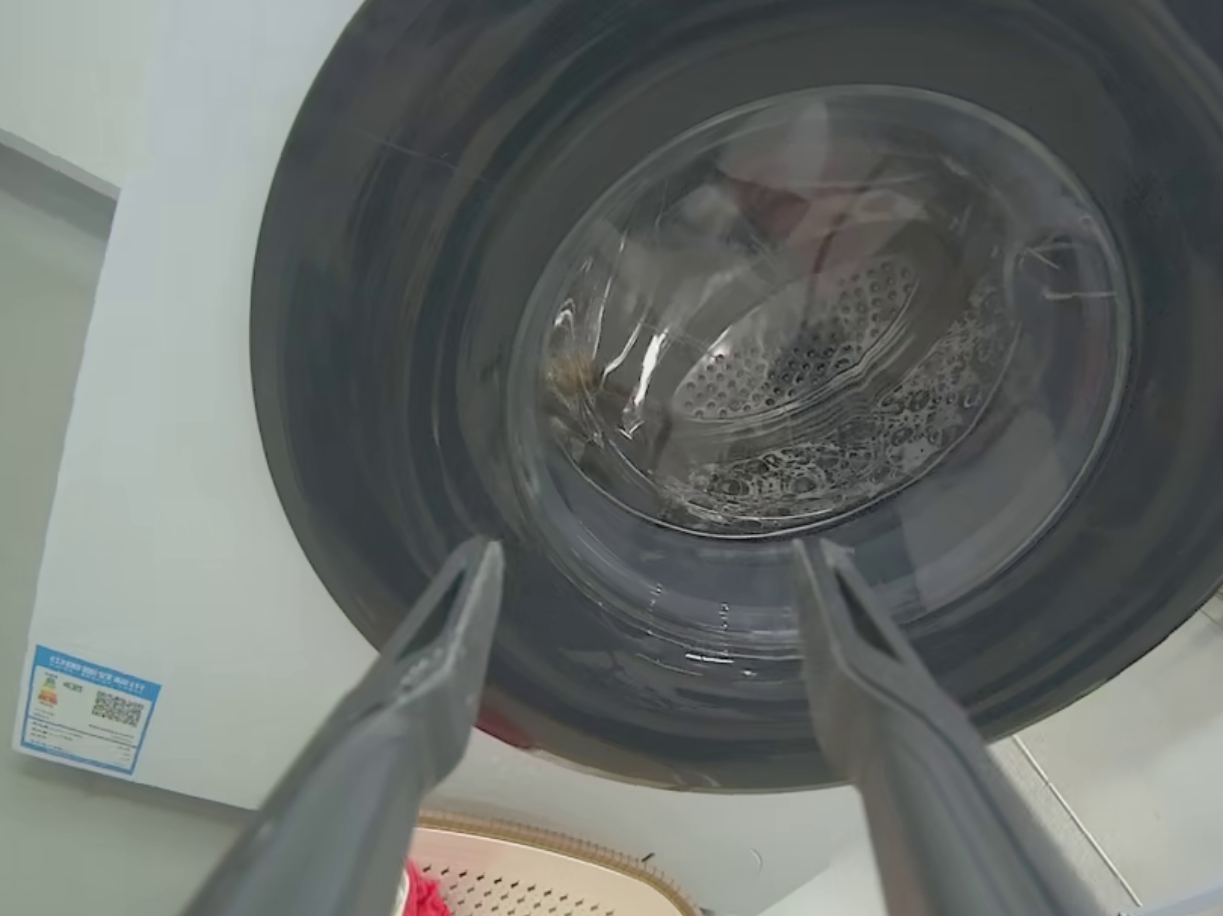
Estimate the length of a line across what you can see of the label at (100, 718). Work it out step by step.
Physical size ≈ 7.4 cm
Opposite edges: (28, 695), (144, 733)
Size in the image = √((144 - 28)² + (733 - 695)²) = 122 px
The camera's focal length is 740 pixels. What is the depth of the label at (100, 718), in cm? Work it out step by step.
Depth = focal length × physical size / size in the image = 740 × 7.4 / 122 = 44.9 cm
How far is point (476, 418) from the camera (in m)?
0.347
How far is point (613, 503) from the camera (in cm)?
41.4
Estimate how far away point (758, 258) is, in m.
0.334
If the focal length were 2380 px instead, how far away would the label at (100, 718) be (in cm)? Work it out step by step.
Depth = focal length × physical size / size in the image = 2380 × 7.4 / 122 = 144.4 cm
